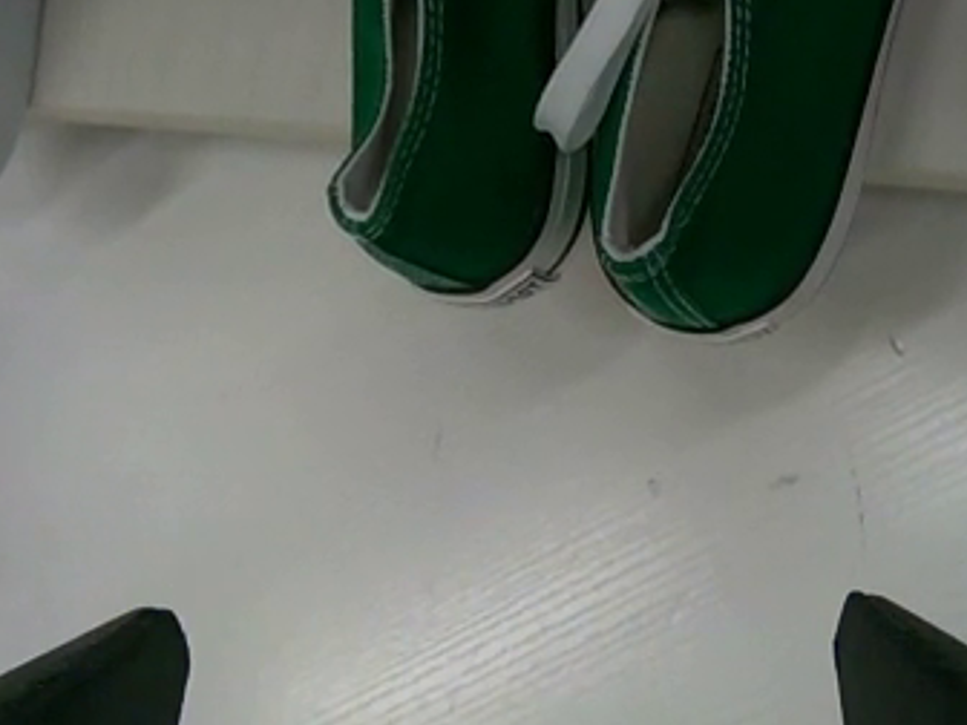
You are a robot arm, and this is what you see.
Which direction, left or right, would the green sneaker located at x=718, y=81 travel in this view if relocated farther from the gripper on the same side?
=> Right.
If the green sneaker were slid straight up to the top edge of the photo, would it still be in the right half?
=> Yes.
